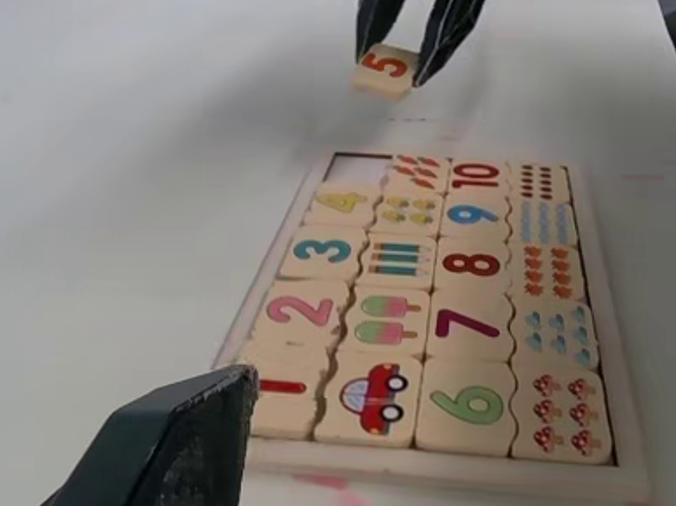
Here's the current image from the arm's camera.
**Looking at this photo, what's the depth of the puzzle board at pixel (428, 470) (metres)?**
0.18 metres.

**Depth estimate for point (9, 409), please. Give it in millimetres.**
212 millimetres.

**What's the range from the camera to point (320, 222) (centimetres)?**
29 centimetres.

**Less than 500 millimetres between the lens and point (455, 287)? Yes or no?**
Yes.

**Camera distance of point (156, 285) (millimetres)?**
262 millimetres.

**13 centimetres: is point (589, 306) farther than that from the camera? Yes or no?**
Yes.

